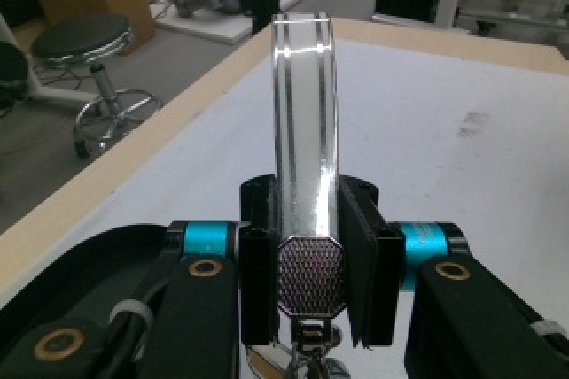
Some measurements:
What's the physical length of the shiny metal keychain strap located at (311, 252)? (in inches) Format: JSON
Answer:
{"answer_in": 2.9}
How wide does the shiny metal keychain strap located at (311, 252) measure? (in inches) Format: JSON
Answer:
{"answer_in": 0.5}
